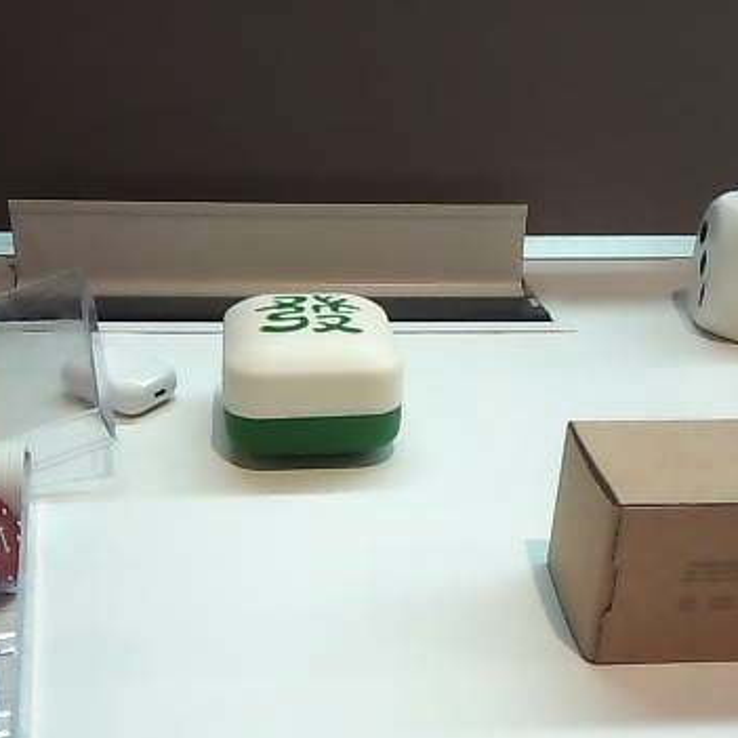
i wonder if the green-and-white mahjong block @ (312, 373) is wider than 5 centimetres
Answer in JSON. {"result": true}
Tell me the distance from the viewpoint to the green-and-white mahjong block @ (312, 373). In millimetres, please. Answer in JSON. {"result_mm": 434}
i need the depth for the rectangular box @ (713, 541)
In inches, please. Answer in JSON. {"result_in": 12.7}
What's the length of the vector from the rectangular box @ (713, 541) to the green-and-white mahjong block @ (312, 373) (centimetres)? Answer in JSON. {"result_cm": 19.3}
